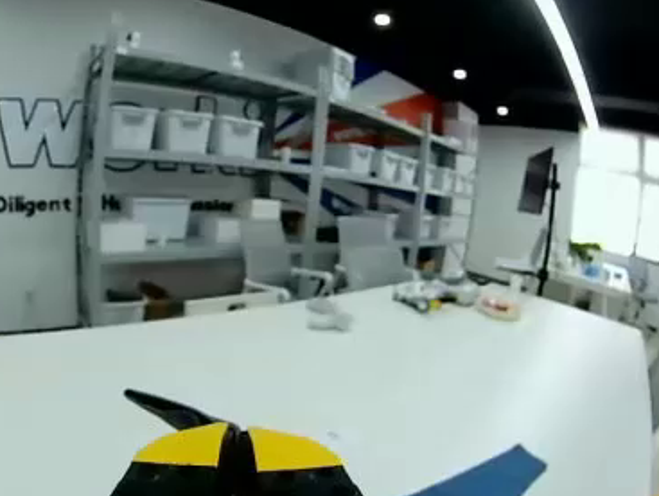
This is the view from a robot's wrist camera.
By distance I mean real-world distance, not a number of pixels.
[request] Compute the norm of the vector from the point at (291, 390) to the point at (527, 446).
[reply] 0.49 m
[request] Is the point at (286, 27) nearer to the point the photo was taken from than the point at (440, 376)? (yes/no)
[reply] no
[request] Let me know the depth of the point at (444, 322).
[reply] 1.26 m
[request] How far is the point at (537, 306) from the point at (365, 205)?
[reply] 2.62 m
